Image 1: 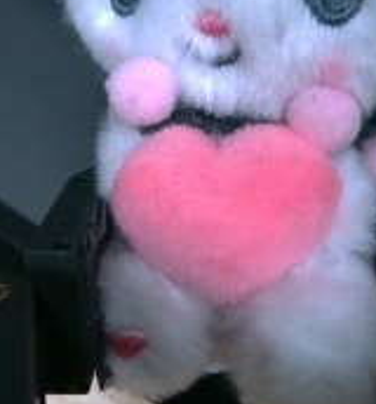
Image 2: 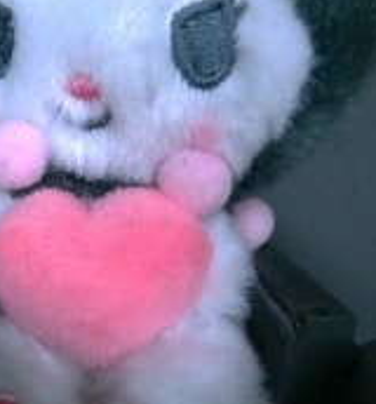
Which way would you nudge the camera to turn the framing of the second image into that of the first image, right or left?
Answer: left
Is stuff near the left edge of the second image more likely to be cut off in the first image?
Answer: no
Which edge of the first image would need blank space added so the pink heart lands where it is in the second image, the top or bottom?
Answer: top
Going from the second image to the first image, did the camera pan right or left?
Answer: left
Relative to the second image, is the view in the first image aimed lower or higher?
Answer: lower
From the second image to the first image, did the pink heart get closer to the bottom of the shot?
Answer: no
